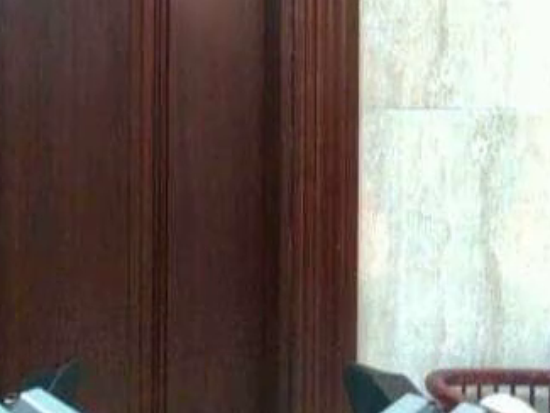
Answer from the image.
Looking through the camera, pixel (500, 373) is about 23 in away.
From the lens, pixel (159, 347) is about 26 in away.
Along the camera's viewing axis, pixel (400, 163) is 23 in out.
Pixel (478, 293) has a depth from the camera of 24 in.
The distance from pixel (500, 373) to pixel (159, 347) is 14 in.
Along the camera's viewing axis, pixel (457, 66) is 24 in out.
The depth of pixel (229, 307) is 26 in.
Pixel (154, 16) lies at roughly 25 in from the camera.
